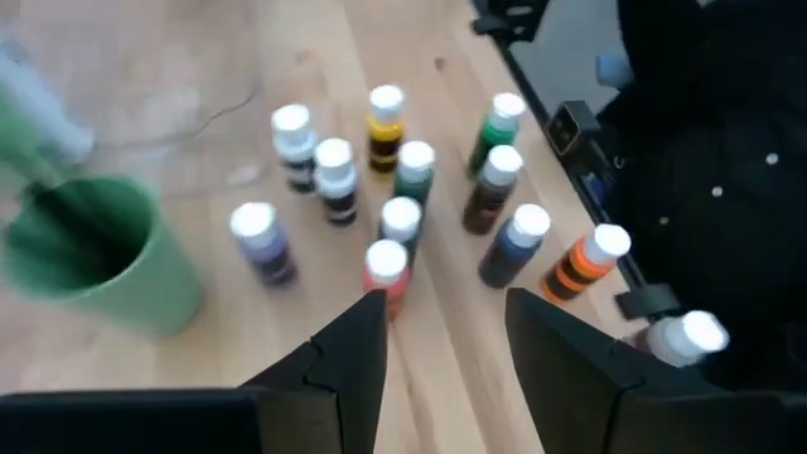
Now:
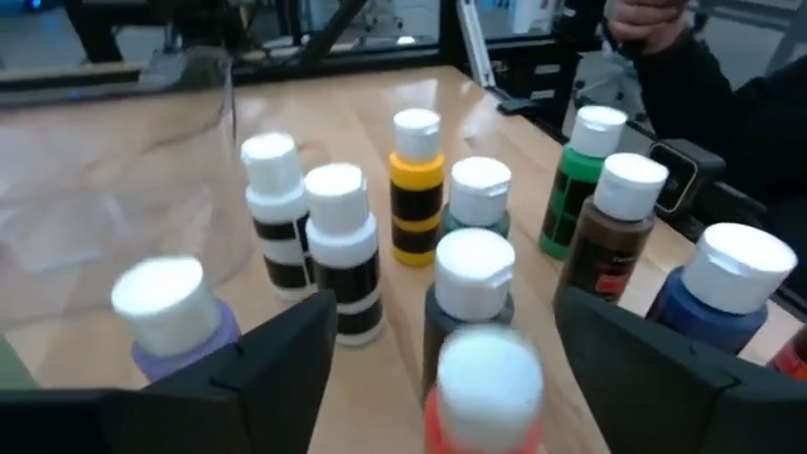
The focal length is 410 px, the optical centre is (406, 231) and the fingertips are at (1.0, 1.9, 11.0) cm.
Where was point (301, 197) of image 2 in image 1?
[309, 149]
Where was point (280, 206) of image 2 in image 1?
[296, 154]
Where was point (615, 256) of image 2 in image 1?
[491, 202]
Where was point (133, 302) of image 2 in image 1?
[240, 228]
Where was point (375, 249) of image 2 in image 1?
[354, 186]
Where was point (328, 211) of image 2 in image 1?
[328, 170]
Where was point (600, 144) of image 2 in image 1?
[506, 123]
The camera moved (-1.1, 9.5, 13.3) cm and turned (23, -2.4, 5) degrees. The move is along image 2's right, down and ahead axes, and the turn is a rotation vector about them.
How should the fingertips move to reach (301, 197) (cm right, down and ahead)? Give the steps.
Same point in image 1: (309, 149)
Lens distortion: small
Without the rotation = (309, 149) rotated by (-23, 2.4, -5) degrees = (327, 324)
Parallax in y = 324 − 197 = 127 px
Pixels from centre = 324 − 231 = 93 px
Depth = (focal length × move down − pixels from centre × move ahead) ÷ parallax = (410 × 9.5 − 93 × 13.3) ÷ 127 = (3895 − 1236.9) ÷ 127 = 2658.1 ÷ 127 = 20.9 cm
Right of the camera = (x − centre x) × depth ÷ focal length = (301 − 406) × 20.9 ÷ 410 = -5.4 cm
Down from the camera = (y − centre y) × depth ÷ focal length = (197 − 231) × 20.9 ÷ 410 = -1.7 cm
Offset = (right, down, depth) − fingertips = (-5.4, -1.7, 20.9) − (1.0, 1.9, 11.0) = (-6.4, -3.6, 9.9) cm
Between the fingers? no
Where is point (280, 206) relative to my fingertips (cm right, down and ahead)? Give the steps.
Same point in image 1: (296, 154)
Lens distortion: small
Without the rotation = (296, 154) rotated by (-23, 2.4, -5) degrees = (314, 330)
Parallax in y = 330 − 206 = 124 px
Pixels from centre = 330 − 231 = 99 px
Depth = (focal length × move down − pixels from centre × move ahead) ÷ parallax = (410 × 9.5 − 99 × 13.3) ÷ 124 = (3895 − 1316.7) ÷ 124 = 2578.3 ÷ 124 = 20.8 cm
Right of the camera = (x − centre x) × depth ÷ focal length = (280 − 406) × 20.8 ÷ 410 = -6.4 cm
Down from the camera = (y − centre y) × depth ÷ focal length = (206 − 231) × 20.8 ÷ 410 = -1.3 cm
Offset = (right, down, depth) − fingertips = (-6.4, -1.3, 20.8) − (1.0, 1.9, 11.0) = (-7.4, -3.2, 9.8) cm
Between the fingers? no
